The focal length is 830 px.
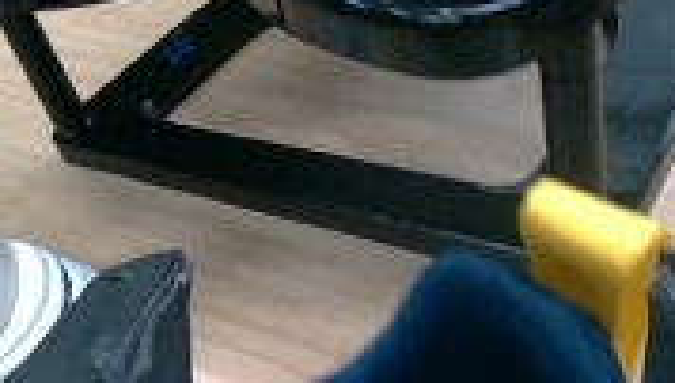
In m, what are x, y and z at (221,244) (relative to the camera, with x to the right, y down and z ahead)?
(-0.045, 0.021, 0.322)

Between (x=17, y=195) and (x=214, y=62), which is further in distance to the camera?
(x=214, y=62)

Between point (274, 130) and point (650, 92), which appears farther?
point (274, 130)

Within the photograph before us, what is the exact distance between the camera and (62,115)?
0.386m

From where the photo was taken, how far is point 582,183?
239mm

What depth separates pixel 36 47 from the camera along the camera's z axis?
364mm

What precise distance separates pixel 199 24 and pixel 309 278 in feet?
0.662

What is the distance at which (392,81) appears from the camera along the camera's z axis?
0.379m

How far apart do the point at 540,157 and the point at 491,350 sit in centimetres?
19.3

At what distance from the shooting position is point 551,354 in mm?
121

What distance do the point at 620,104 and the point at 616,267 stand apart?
0.215 meters

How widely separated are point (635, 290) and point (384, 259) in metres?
0.176

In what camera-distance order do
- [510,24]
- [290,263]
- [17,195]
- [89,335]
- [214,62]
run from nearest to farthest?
[89,335] → [510,24] → [290,263] → [17,195] → [214,62]

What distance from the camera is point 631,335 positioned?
0.128 metres

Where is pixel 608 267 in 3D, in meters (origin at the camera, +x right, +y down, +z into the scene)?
(0.038, 0.011, 0.115)

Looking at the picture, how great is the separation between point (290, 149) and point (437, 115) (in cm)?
6.5

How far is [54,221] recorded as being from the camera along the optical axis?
362 millimetres

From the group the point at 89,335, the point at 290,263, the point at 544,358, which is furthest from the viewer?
the point at 290,263

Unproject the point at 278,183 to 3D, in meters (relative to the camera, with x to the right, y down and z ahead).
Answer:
(-0.023, -0.002, 0.324)

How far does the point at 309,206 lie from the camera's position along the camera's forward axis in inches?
12.33

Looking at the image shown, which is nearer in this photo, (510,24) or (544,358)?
(544,358)

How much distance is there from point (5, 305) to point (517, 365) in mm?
180

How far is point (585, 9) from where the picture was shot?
20.2 centimetres
